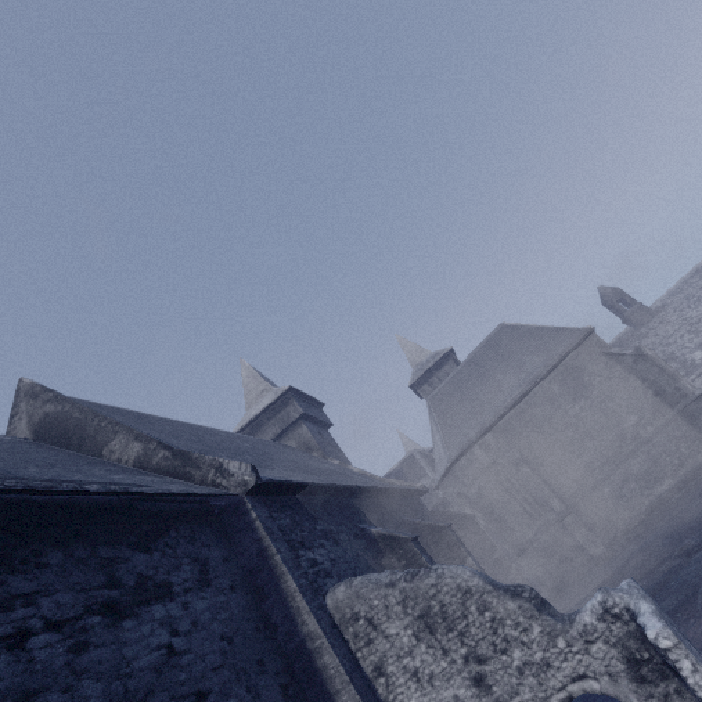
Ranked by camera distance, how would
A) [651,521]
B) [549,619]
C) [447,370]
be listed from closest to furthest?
1. [549,619]
2. [651,521]
3. [447,370]

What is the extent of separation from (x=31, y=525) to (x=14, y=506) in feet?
1.02

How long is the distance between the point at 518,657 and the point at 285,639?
146 inches

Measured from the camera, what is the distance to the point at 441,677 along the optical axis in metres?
6.76

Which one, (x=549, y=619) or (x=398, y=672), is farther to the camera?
(x=398, y=672)

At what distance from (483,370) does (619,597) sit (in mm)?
20130

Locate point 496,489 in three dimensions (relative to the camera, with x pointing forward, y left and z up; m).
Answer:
(22.20, -7.57, -7.19)

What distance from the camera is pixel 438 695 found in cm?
672

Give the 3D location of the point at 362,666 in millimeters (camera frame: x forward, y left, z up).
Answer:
(7328, -217, -5274)

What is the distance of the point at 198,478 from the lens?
29.7ft

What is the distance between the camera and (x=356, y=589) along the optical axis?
7746 mm

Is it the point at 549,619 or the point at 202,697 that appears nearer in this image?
the point at 202,697

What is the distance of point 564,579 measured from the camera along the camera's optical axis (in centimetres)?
1958

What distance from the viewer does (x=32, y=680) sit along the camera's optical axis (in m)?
4.43

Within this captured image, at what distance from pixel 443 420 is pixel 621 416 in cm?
947

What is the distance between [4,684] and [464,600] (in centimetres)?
566

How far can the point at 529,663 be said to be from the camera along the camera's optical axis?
247 inches

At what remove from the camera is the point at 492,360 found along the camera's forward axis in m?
25.5

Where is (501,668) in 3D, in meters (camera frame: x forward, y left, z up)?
(6.41, -2.28, -4.76)

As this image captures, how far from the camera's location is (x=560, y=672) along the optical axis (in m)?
6.07

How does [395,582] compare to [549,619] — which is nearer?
[549,619]

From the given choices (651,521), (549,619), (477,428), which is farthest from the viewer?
(477,428)

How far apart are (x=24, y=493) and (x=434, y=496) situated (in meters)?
25.6
